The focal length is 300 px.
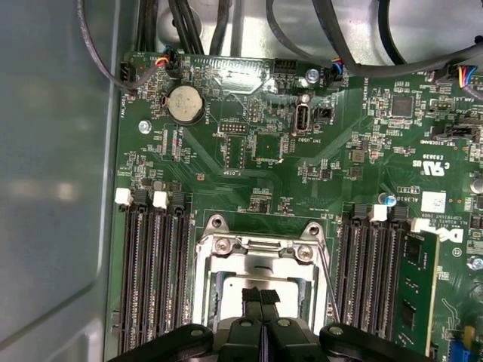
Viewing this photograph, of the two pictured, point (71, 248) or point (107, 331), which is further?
point (107, 331)

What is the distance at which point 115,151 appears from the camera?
17.6 cm

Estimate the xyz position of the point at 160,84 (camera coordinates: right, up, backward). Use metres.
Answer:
(-0.048, 0.059, -0.174)

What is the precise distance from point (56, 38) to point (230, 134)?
0.09 meters

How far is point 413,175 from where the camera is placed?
16.9 cm

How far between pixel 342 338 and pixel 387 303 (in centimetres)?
8.5

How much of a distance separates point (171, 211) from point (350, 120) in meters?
0.11

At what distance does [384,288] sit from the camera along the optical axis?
0.17 metres

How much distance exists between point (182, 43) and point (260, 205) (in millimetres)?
111

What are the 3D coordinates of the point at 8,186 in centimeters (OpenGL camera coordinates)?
(-8.2, 0.0, -10.3)

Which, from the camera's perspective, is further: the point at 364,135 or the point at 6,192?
the point at 364,135

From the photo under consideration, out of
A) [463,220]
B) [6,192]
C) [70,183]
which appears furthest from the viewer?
[463,220]

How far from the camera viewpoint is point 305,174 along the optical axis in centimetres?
17.1

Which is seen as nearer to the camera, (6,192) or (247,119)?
(6,192)

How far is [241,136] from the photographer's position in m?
0.17

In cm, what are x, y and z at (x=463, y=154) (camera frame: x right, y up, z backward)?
(12.6, 1.7, -16.7)

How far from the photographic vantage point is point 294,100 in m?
0.17

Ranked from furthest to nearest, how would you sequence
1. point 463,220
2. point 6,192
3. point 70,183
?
1. point 463,220
2. point 70,183
3. point 6,192

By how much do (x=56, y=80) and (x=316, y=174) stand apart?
5.30 inches

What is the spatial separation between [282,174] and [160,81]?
89 mm

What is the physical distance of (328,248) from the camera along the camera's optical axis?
0.17 m

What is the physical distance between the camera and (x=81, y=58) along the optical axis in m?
0.14

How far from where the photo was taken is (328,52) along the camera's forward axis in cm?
18.2
